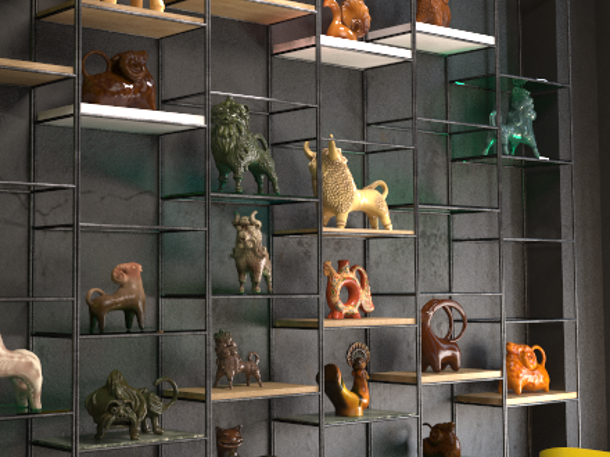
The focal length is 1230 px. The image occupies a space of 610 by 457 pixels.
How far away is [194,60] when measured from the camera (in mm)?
4316

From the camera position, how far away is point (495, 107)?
543 cm

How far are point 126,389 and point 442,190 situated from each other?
1902 mm

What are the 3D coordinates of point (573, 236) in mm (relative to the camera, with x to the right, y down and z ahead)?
(1150, 31, 5326)

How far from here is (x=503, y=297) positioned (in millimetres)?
4984

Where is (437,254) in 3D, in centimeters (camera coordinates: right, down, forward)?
(55, 11, 513)

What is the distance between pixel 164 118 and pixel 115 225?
15.5 inches

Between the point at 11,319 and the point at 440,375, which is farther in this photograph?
the point at 440,375

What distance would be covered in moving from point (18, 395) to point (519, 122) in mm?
2569

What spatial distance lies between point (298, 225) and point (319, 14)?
2.62ft

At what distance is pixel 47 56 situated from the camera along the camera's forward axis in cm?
391

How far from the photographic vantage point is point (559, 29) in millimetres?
5467

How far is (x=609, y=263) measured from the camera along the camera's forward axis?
5.58m

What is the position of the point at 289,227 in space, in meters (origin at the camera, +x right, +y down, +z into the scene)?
(-0.06, 0.00, 4.59)

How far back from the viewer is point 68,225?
3.69 metres

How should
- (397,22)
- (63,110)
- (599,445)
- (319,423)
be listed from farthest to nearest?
1. (599,445)
2. (397,22)
3. (319,423)
4. (63,110)

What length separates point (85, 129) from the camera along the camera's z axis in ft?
13.1

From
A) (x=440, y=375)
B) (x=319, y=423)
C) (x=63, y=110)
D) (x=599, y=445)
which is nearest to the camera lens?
(x=63, y=110)

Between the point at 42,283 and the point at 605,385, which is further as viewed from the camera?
the point at 605,385

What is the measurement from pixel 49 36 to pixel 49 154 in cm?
38

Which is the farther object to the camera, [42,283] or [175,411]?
[175,411]

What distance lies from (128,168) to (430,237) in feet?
4.98

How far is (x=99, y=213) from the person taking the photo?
4025mm
